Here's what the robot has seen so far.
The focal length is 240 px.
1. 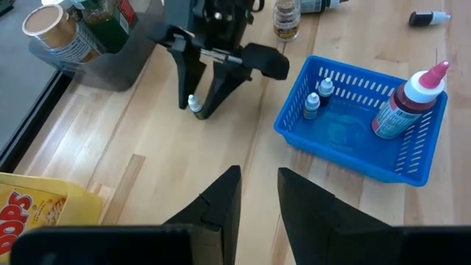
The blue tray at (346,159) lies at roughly 24 cm from the camera.
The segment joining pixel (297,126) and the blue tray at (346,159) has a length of 9 cm.
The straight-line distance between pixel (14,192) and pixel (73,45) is 21 cm.
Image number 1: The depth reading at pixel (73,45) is 34 cm.
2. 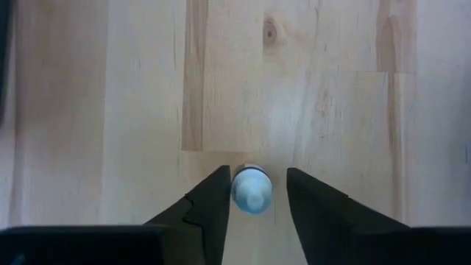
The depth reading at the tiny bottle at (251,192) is 9 cm.
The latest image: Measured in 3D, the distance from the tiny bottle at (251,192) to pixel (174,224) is 4 cm.
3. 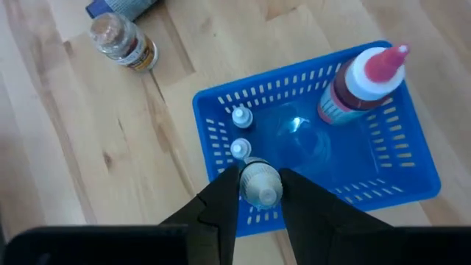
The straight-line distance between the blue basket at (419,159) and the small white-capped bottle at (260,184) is 14 cm.
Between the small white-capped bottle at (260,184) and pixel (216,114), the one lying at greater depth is pixel (216,114).
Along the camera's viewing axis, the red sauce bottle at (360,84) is 13 cm out.
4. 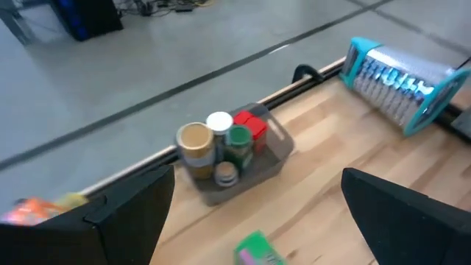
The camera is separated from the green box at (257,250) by 29 cm.
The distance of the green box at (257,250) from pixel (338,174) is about 28 cm.
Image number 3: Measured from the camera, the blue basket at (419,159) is 16 cm away.
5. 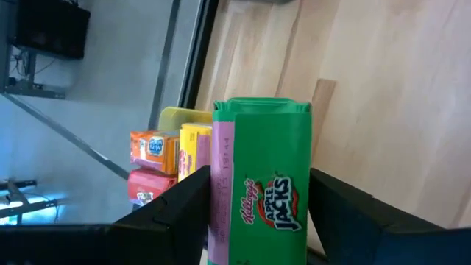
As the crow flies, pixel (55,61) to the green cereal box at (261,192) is 328 cm.
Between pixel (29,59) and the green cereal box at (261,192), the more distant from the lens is pixel (29,59).
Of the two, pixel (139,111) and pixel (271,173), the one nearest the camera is pixel (271,173).
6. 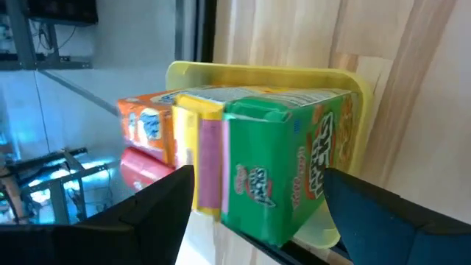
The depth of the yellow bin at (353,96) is 17 cm.
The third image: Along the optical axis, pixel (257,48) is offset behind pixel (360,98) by 11 cm.
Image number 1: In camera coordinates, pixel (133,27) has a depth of 41 cm.
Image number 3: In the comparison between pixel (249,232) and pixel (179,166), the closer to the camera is pixel (249,232).
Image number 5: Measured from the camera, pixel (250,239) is 8 cm away.
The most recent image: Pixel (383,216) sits 7 cm from the camera.
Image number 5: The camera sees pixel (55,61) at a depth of 256 cm.
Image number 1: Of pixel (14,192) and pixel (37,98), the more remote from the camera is pixel (37,98).
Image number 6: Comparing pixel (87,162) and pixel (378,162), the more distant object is pixel (87,162).
